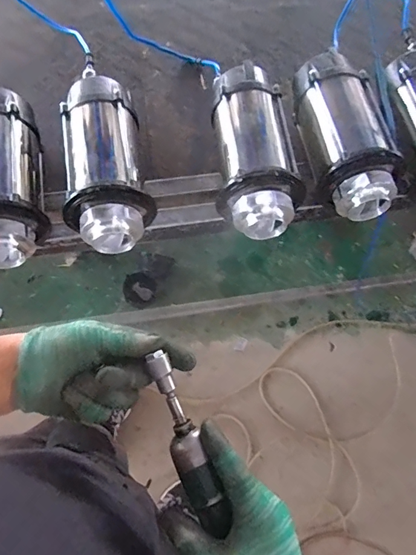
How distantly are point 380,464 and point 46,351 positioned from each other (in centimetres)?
177.4

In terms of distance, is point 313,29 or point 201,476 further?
point 313,29

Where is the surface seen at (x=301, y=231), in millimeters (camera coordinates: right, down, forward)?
(416, -206, 1763)

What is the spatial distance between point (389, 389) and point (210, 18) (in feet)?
4.170

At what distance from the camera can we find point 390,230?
164.6cm

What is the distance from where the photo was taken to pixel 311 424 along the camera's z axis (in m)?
1.349

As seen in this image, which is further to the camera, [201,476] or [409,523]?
[409,523]

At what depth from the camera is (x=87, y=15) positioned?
0.959m

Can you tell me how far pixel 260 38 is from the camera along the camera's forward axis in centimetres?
94.1

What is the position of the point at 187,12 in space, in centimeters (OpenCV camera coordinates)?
(-5.0, -65.7, 98.3)

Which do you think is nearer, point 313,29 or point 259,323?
point 313,29

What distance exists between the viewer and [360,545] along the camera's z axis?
1.227 meters

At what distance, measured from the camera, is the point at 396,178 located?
721 mm

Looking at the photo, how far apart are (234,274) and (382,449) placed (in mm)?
1005

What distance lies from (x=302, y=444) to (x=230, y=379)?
1.061 ft

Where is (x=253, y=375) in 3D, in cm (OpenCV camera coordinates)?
(16.2, 34.6, 140.2)

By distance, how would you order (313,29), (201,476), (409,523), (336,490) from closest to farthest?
(201,476)
(313,29)
(336,490)
(409,523)

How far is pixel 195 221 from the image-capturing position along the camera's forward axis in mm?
715

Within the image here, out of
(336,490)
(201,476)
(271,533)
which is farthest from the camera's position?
(336,490)

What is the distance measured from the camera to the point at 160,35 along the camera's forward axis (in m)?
0.969

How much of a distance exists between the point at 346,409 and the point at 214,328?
0.616 meters

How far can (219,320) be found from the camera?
1735mm

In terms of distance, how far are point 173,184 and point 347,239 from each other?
1.195 m
